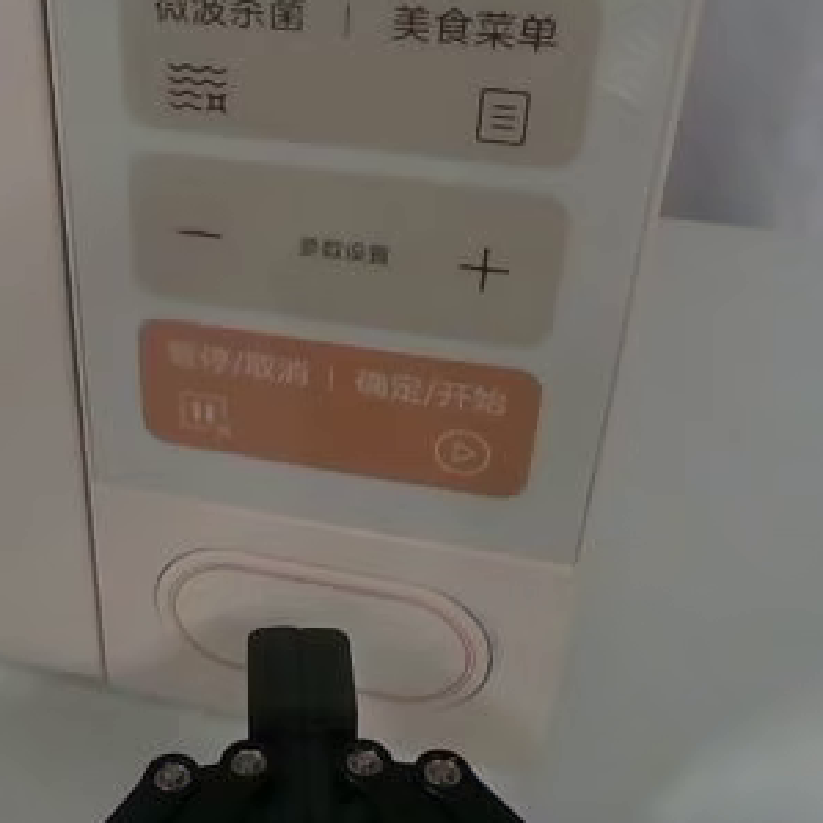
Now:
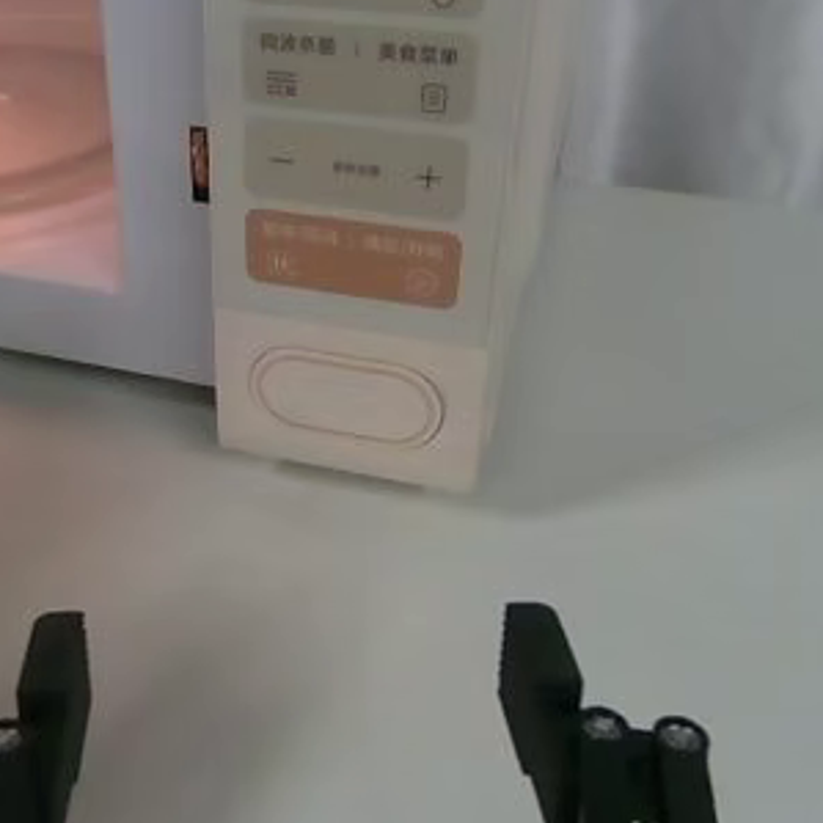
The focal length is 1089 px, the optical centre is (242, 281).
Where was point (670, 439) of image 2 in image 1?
[805, 627]
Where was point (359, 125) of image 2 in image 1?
[350, 168]
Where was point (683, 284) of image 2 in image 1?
[767, 362]
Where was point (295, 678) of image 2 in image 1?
out of view
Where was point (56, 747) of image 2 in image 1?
on the gripper
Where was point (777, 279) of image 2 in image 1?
out of view
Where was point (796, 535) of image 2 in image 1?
out of view
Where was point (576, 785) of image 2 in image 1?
on the gripper
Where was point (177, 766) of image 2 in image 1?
out of view
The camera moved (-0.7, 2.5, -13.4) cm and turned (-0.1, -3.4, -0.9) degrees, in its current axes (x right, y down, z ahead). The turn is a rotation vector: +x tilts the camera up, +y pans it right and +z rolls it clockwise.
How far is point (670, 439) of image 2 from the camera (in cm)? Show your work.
Match in image 1: (805, 627)
Lens distortion: small
Corrected for the turn = (805, 627) rotated by (0.1, 3.4, 0.9) degrees = (883, 646)
Shift in x = 883 - 670 = 213 px
Pixels from centre = 883 - 242 = 641 px
Depth = (focal length × move right - pixels from centre × move ahead) / shift = (1089 × (-0.7) - 641 × (-13.4)) / 213 = (-762.3 - (-8589.4)) / 213 = 7827.1 / 213 = 36.7 cm
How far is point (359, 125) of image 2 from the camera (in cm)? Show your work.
Match in image 1: (350, 168)
Lens distortion: small
Corrected for the turn = (350, 168) rotated by (0.1, 3.4, 0.9) degrees = (418, 167)
Shift in x = 418 - 359 = 59 px
Pixels from centre = 418 - 242 = 176 px
Depth = (focal length × move right - pixels from centre × move ahead) / shift = (1089 × (-0.7) - 176 × (-13.4)) / 59 = (-762.3 - (-2358.4)) / 59 = 1596.1 / 59 = 27.1 cm
